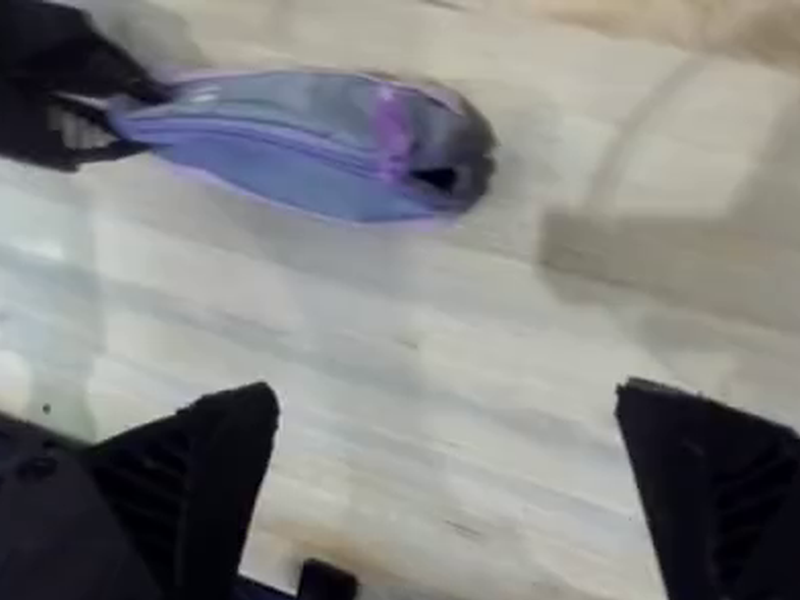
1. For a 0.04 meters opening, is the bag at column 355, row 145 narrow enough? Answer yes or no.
no
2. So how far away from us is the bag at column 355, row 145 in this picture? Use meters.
0.378 meters
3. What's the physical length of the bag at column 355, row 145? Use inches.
7.9 inches
